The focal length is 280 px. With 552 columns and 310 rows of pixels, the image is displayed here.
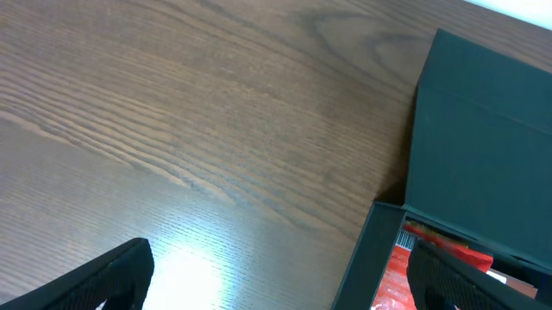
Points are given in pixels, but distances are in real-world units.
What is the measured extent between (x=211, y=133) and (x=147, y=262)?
26.8 cm

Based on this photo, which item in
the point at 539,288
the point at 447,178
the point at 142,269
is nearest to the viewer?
the point at 142,269

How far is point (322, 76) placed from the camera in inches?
14.13

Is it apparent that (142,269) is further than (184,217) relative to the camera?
No

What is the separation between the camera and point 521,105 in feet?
1.175

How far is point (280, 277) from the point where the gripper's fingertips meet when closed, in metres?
0.270

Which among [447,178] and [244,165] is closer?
[447,178]

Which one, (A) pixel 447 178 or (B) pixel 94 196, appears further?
(B) pixel 94 196

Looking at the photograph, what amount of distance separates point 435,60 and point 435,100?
5.6 centimetres

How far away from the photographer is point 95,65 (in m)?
0.357

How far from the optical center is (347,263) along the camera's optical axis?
341mm

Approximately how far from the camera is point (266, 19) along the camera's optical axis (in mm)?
364

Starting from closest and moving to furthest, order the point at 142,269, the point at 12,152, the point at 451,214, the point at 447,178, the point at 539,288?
the point at 142,269 < the point at 451,214 < the point at 447,178 < the point at 539,288 < the point at 12,152

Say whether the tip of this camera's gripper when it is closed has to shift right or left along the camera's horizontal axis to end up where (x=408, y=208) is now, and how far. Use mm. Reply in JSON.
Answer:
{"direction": "right", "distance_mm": 125}

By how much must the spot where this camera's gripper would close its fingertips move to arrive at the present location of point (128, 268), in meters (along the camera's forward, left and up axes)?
(-0.014, 0.043, 0.001)

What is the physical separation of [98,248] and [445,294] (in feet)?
1.254

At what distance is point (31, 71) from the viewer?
0.355 metres

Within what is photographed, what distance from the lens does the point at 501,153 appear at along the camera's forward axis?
12.99 inches

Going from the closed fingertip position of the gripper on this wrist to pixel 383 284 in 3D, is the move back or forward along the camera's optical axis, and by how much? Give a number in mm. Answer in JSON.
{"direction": "forward", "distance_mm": 193}

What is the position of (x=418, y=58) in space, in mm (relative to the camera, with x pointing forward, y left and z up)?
(362, -183, 127)

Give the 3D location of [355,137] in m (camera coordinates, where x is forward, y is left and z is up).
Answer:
(0.353, -0.097, 0.023)

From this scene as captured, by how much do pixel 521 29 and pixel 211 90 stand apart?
414 mm

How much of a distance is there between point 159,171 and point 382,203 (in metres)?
0.271

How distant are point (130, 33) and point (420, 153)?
385 mm

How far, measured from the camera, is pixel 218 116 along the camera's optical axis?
0.353m

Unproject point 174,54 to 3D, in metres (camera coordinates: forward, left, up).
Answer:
(0.359, 0.134, 0.130)

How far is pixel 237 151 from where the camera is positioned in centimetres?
35.0
